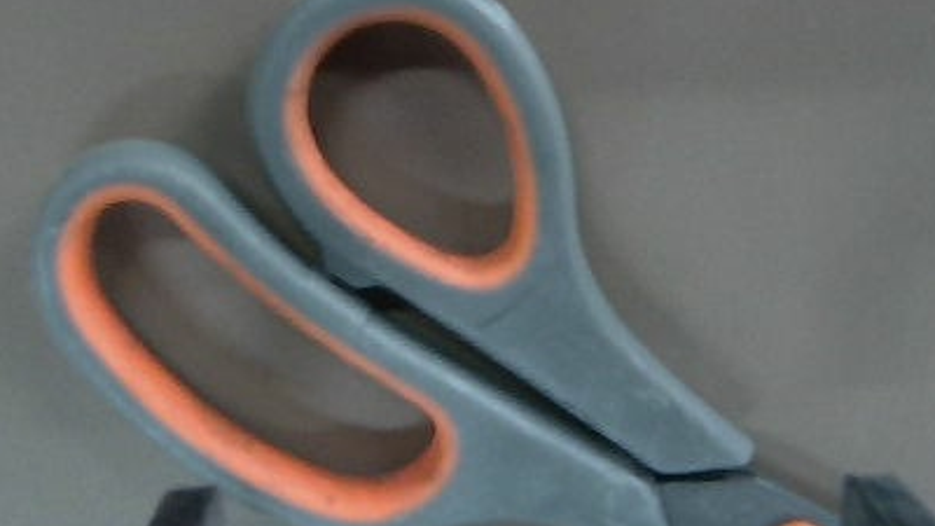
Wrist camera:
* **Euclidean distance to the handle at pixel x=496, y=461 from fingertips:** 0.4 in.
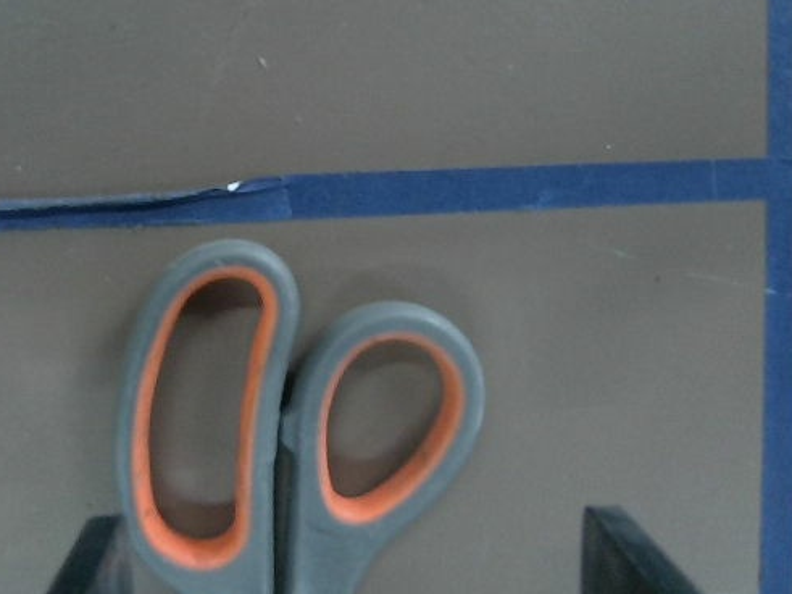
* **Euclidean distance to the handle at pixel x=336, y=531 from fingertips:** 0.2 in.
